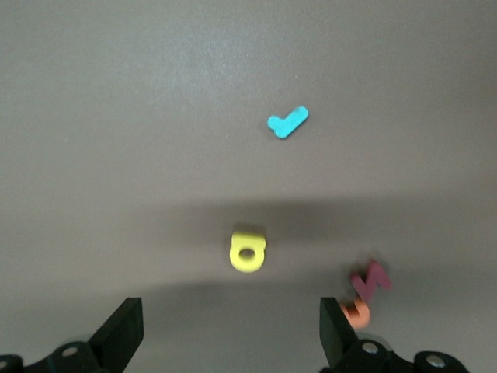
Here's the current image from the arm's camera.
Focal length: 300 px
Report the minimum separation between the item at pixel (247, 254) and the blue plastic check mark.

0.068 meters

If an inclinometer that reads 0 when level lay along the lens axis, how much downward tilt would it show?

81°

